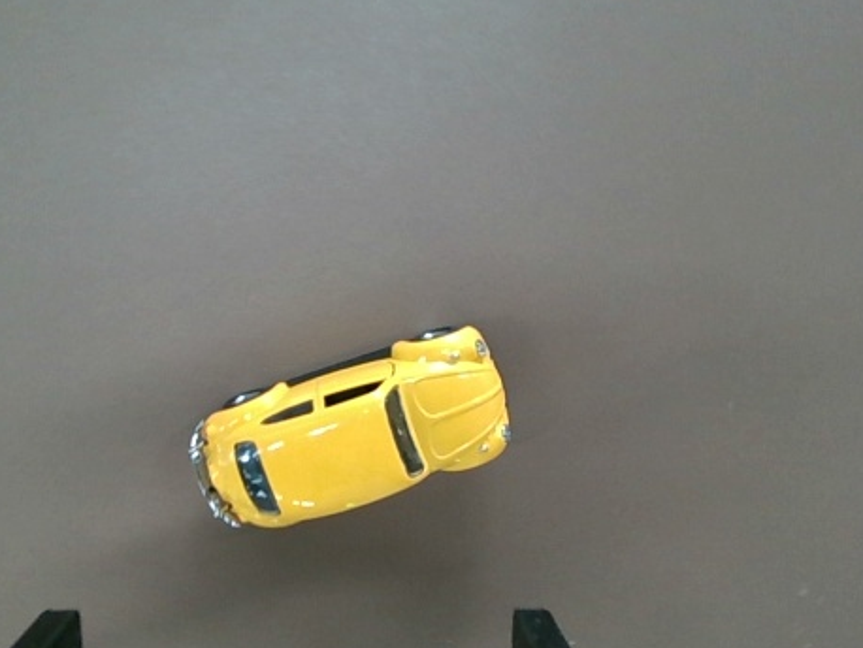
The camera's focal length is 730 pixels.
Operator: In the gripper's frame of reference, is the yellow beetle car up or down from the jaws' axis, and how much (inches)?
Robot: up 1.1
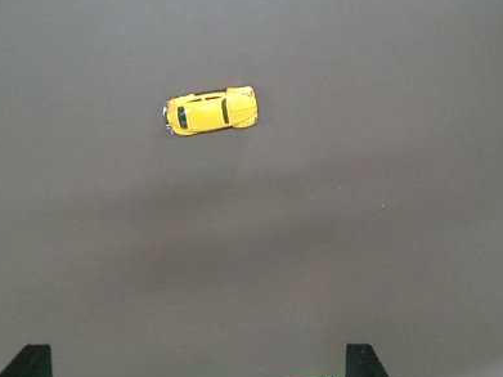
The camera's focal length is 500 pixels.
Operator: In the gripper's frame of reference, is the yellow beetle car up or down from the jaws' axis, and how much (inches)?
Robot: up 3.3
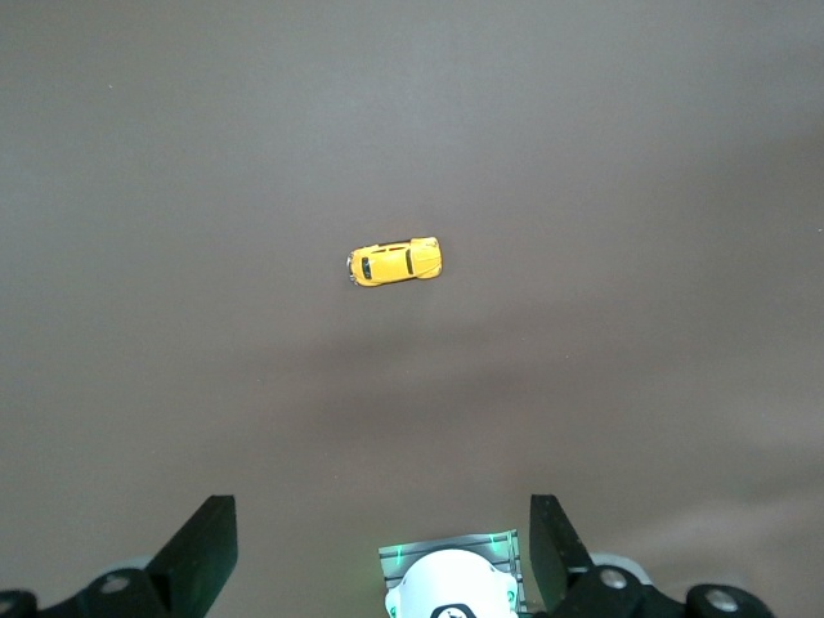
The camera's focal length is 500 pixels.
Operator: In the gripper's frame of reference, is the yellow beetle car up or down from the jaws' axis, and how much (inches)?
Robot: up 3.3
